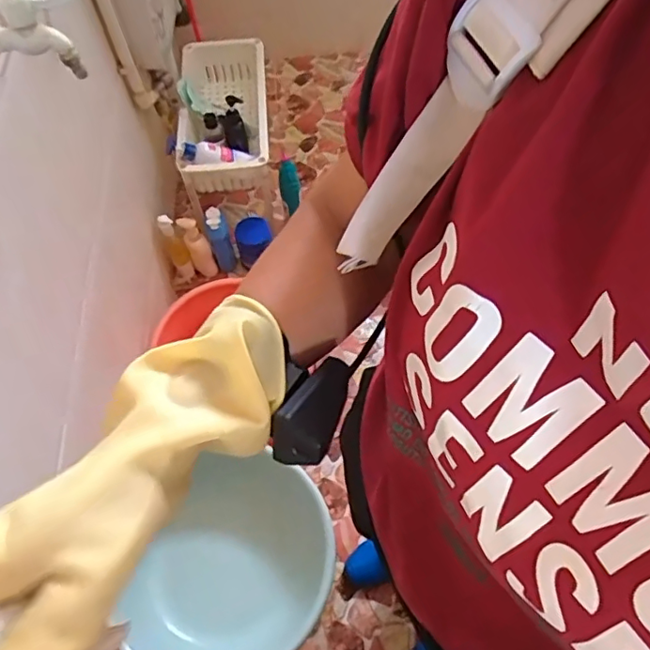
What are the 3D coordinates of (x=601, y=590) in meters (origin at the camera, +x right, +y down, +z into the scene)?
(0.104, 0.100, 0.213)

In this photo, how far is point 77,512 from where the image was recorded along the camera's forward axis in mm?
235

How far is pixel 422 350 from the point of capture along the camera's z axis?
0.847 feet

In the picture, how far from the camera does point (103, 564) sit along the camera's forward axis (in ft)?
0.757

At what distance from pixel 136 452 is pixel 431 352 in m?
0.140

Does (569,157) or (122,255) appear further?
(122,255)

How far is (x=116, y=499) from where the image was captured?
24.6 cm

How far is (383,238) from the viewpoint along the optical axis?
0.308 m

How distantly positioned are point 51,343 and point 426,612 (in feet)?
3.924

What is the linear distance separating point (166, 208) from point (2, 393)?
0.660 m

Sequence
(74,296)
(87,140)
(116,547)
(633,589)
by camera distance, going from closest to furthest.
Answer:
(633,589)
(116,547)
(87,140)
(74,296)

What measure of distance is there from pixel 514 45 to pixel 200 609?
36.40 inches

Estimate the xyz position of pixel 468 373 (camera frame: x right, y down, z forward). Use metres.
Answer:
(0.061, 0.020, 0.239)

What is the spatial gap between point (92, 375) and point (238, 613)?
736mm

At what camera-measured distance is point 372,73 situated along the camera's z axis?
296mm

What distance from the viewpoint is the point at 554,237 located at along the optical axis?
0.204 metres

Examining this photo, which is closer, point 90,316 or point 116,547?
point 116,547

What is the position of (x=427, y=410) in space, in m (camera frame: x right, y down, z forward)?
(0.048, 0.041, 0.267)

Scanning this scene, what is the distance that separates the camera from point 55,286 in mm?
1300

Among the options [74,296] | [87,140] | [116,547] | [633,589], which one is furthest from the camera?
[74,296]

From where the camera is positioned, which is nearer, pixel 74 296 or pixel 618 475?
pixel 618 475

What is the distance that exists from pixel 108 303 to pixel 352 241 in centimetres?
123.8

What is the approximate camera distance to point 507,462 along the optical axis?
9.42 inches
